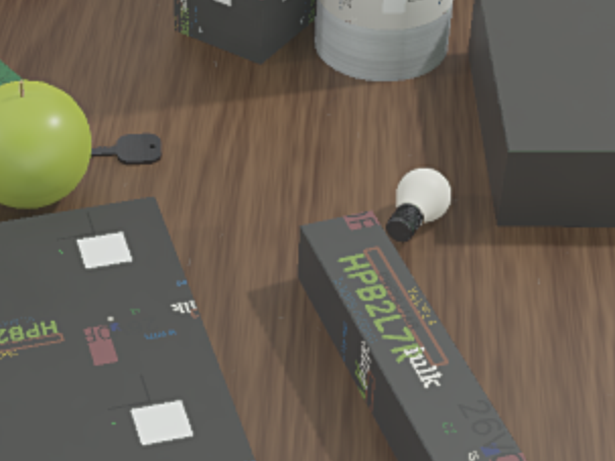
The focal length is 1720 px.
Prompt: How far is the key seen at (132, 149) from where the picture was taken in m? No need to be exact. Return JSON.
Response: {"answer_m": 1.07}

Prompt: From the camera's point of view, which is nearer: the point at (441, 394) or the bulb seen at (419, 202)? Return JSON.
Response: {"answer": "point at (441, 394)"}

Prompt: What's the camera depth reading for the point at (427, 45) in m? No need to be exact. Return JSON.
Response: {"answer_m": 1.13}

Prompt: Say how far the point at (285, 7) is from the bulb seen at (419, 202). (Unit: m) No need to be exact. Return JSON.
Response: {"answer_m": 0.21}

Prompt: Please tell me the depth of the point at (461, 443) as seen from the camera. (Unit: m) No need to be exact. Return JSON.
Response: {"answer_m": 0.84}

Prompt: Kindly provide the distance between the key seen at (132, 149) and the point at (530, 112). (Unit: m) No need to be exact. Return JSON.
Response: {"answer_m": 0.24}

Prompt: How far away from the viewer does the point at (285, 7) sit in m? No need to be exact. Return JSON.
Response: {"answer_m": 1.14}

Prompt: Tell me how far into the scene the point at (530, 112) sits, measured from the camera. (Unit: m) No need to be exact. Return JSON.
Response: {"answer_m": 1.02}

